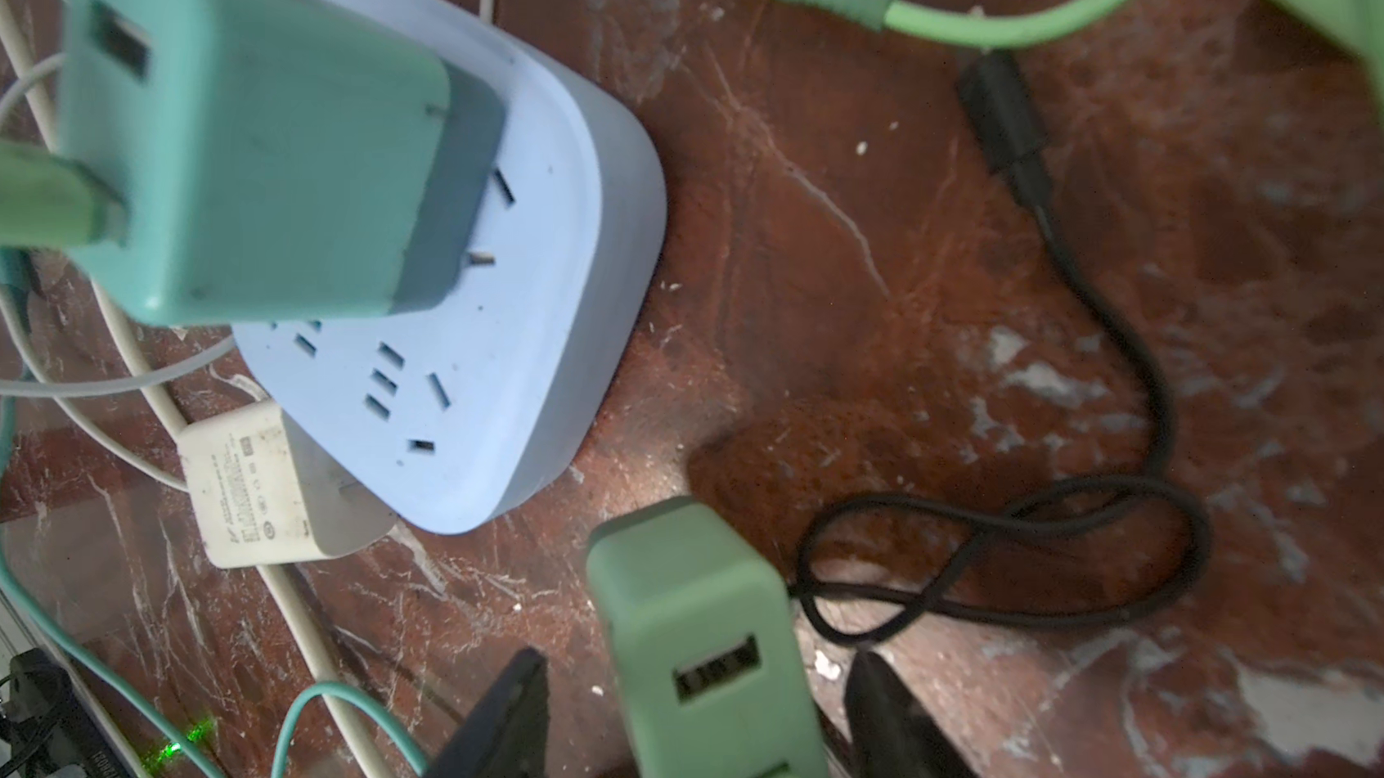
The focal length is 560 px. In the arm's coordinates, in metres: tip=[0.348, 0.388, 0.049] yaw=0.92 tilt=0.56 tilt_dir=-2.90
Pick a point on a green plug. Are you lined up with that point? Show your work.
Green plug: pixel (699, 614)
Where the gripper would land: (683, 675)
Offset right in the image ≈ 0.008 m
Offset up in the image ≈ 0.017 m
Image right, in the arm's axes = (cos(yaw), sin(yaw)) = (cos(0.92), sin(0.92)) = (0.606, 0.796)
Image up, in the arm's axes = (-sin(yaw), cos(yaw)) = (-0.796, 0.606)
Move = offset right * image right + offset up * image up = 0.008 * (0.606, 0.796) + 0.017 * (-0.796, 0.606) = (-0.009, 0.017) m
Target = tip + move = (0.348, 0.388) + (-0.009, 0.017) = (0.339, 0.405) m
Length of the move = sqrt((-0.009)^2 + 0.017^2) = 0.019 m
Lined up (within 0.02 m)? 0.019 < 0.02, so yes
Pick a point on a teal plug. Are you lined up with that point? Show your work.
Teal plug: pixel (263, 146)
Where the gripper would land: (683, 675)
Offset right in the image ≈ -0.036 m
Offset up in the image ≈ 0.077 m
Image right, in the arm's axes = (cos(yaw), sin(yaw)) = (cos(0.92), sin(0.92)) = (0.606, 0.796)
Image up, in the arm's axes = (-sin(yaw), cos(yaw)) = (-0.796, 0.606)
Move = offset right * image right + offset up * image up = -0.036 * (0.606, 0.796) + 0.077 * (-0.796, 0.606) = (-0.083, 0.018) m
Target = tip + move = (0.348, 0.388) + (-0.083, 0.018) = (0.265, 0.406) m
Length of the move = sqrt((-0.083)^2 + 0.018^2) = 0.085 m
Lined up (within 0.02 m)? 0.085 >= 0.02, so no
